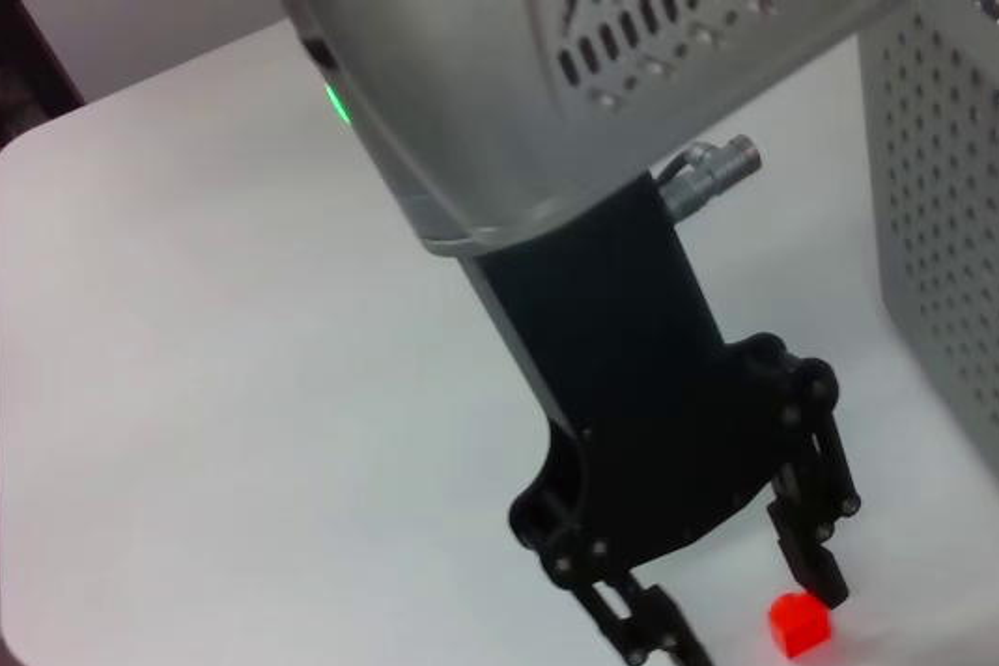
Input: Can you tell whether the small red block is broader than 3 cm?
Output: No
